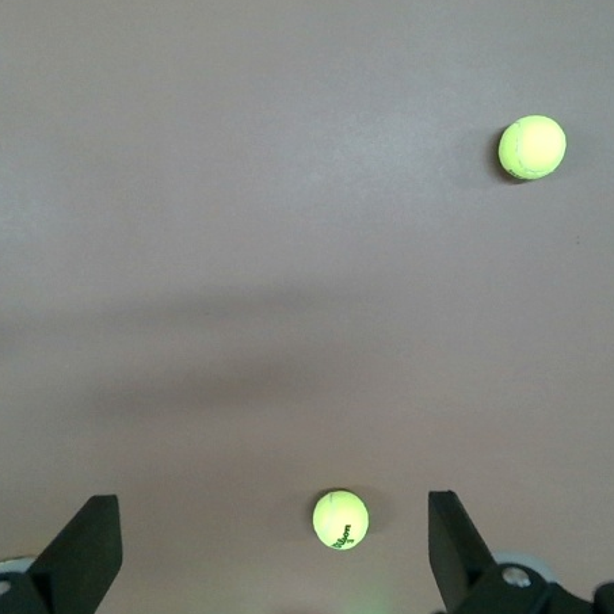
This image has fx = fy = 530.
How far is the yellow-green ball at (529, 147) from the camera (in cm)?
52.2
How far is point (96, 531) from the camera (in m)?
0.14
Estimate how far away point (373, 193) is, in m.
0.60
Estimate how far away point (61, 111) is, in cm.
59.2
